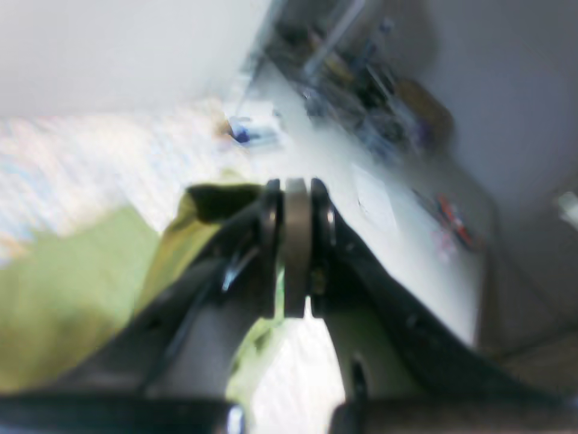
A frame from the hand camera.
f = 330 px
The point at 32,41 lies at roughly 409 mm from the camera.
Comparing the point at 234,152 and the point at 23,301, the more distant object is the point at 234,152.
From the camera's viewpoint, the farther of the point at 347,183 and the point at 141,166 is the point at 347,183.
Depth-wise, of the point at 227,155 and the point at 127,68, the nearer is the point at 127,68.
The estimated distance from the point at 234,152 to the point at 227,155 is 25 mm.
As the crow flies, the point at 32,41 to the point at 141,166 is 219 mm.
The point at 127,68 lies at a distance from the point at 23,301 of about 368 mm.
